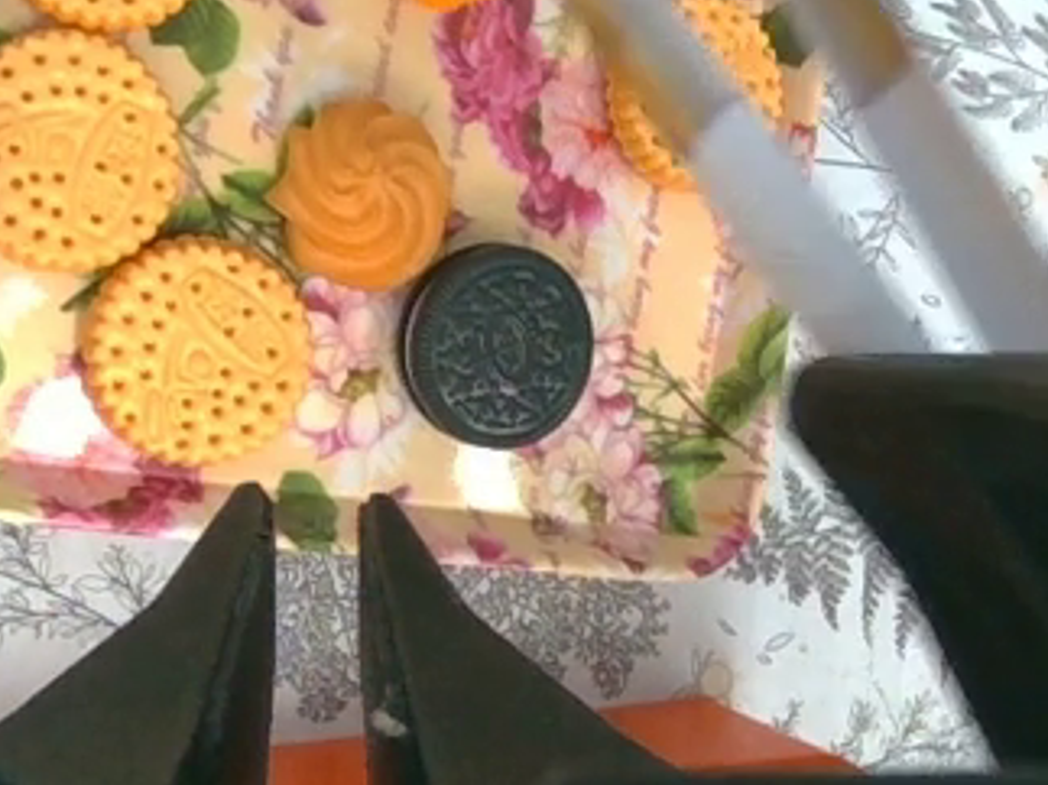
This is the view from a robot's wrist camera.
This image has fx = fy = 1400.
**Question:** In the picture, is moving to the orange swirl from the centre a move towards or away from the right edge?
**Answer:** Away from.

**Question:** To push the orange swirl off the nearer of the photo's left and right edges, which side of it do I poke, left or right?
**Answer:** Right.

